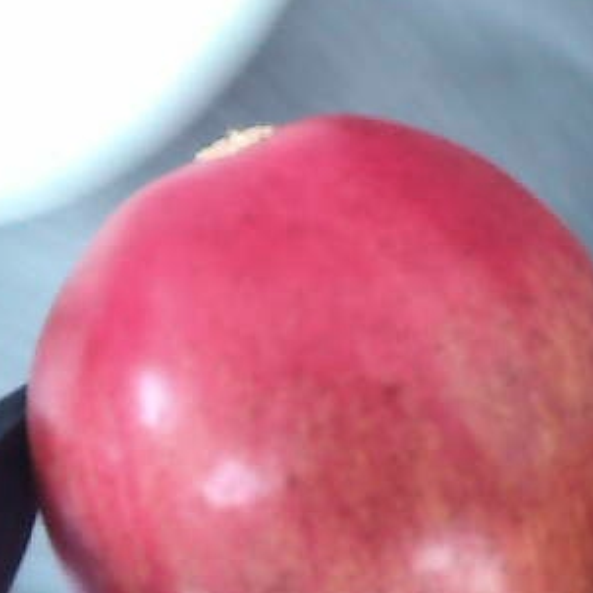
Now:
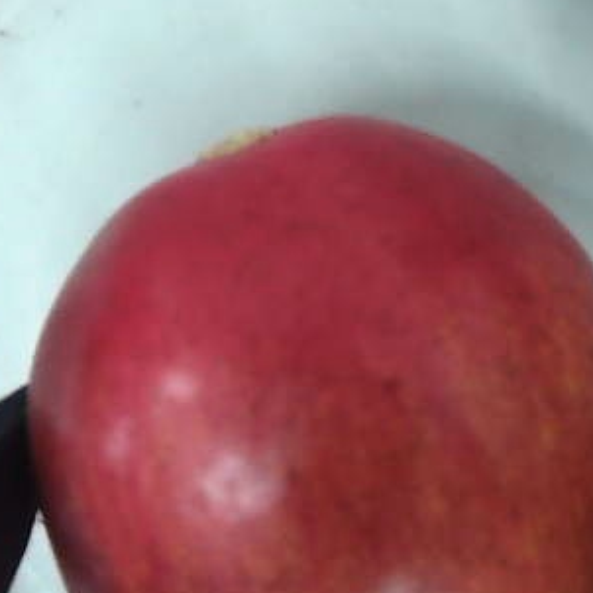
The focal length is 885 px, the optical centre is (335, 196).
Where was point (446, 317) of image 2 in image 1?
moved
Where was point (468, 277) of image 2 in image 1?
moved
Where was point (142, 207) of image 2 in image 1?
moved
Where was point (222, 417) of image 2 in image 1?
moved
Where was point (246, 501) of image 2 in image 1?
moved
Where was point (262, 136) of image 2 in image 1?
moved
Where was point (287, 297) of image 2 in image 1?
moved
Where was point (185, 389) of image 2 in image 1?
moved
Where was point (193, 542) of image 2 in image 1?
moved
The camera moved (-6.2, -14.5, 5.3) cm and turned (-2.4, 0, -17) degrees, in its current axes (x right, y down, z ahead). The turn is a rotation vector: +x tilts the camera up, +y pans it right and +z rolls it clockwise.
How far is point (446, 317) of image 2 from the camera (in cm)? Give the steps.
Same point in image 1: it moved, so can't triangulate
Depth ≈ 9.1 cm
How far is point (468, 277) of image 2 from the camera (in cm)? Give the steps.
Same point in image 1: it moved, so can't triangulate
Depth ≈ 9.4 cm
